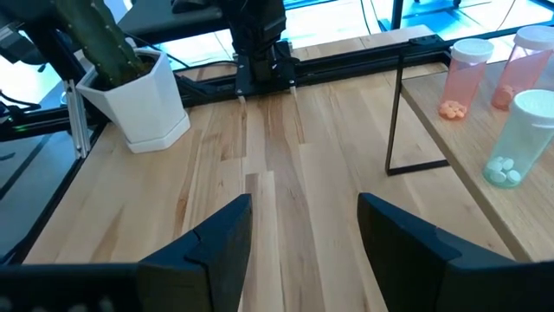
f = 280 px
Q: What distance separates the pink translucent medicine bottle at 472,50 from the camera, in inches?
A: Its depth is about 8 inches.
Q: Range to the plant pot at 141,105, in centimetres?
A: Around 44 centimetres.
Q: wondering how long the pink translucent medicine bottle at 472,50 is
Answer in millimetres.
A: Best guess, 65 millimetres.
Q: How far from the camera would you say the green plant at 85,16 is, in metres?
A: Estimated at 0.36 metres.
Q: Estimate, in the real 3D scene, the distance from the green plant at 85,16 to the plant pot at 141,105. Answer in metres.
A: 0.13 metres or so.
